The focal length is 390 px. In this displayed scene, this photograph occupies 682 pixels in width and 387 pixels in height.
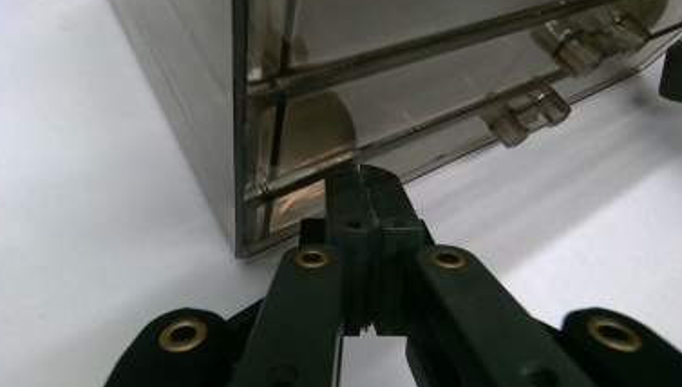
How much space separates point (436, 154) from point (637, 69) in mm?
152

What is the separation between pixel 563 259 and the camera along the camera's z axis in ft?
0.478

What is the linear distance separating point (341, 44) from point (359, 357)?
0.284 ft

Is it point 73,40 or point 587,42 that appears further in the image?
point 73,40

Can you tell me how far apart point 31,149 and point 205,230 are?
0.060 meters

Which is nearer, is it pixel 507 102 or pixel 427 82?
pixel 427 82

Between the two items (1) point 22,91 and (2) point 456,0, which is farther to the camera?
(1) point 22,91

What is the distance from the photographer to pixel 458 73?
94 millimetres

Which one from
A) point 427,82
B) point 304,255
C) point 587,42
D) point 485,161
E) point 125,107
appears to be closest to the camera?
point 304,255

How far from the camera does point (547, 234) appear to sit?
0.149 meters

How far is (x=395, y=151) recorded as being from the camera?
10.4 centimetres

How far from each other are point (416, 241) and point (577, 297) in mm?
98

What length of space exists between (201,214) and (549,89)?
128 mm

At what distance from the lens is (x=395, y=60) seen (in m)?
0.074

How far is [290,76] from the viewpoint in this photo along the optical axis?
60 mm

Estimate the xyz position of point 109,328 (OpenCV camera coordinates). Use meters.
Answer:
(-0.061, 0.035, 0.100)

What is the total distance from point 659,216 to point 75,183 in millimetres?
222

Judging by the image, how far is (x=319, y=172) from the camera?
89mm

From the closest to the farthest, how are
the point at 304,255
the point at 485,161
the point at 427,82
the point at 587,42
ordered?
the point at 304,255 < the point at 427,82 < the point at 587,42 < the point at 485,161

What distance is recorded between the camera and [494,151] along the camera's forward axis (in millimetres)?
164

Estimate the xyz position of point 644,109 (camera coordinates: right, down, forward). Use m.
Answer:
(0.155, -0.043, 0.203)

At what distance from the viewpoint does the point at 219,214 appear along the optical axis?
0.113 metres

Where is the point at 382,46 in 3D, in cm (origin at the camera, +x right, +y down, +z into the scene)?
(0.7, -2.6, 6.8)
